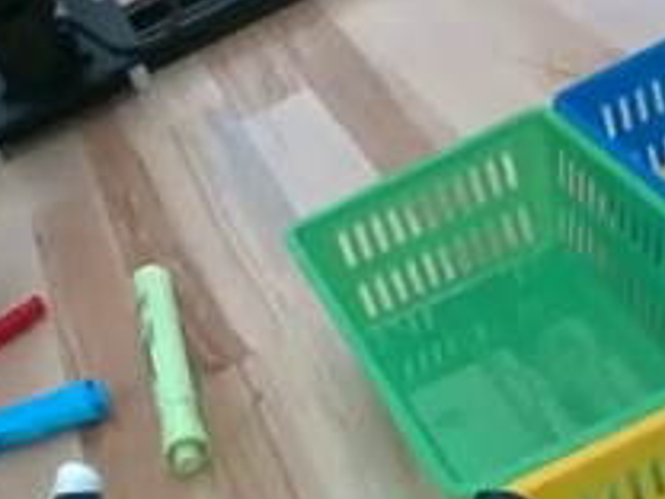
distance from point [100, 324] to point [23, 401] (m)	0.063
point [618, 103] depth (m)	0.427
point [289, 30] range from camera (m)	0.654
point [91, 420] range from camera (m)	0.435
